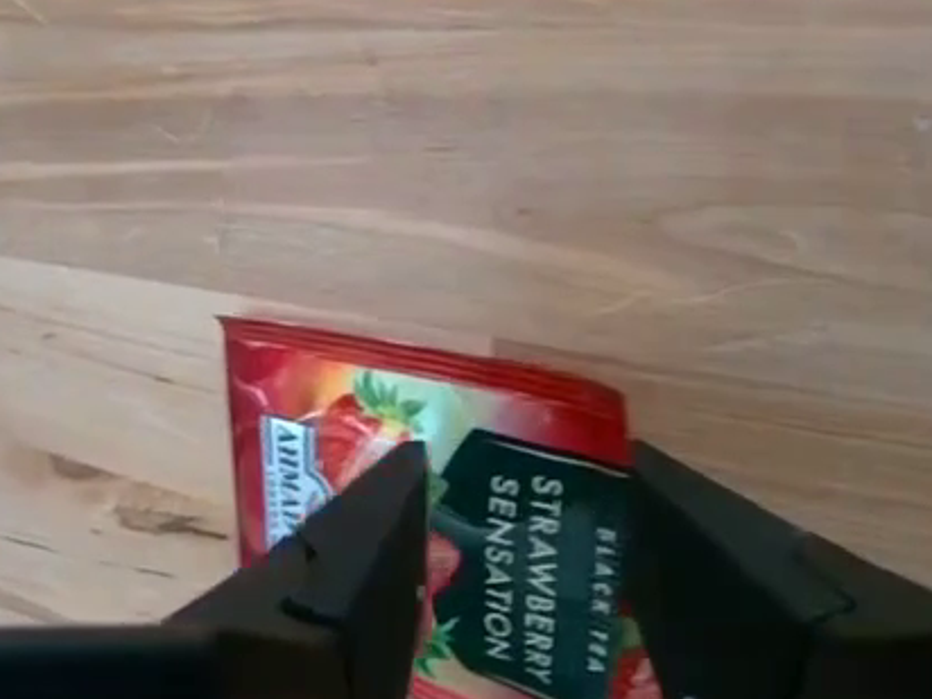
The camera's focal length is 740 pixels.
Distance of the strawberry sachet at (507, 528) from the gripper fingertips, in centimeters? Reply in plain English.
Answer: The Euclidean distance from the gripper fingertips to the strawberry sachet at (507, 528) is 1.0 centimeters.
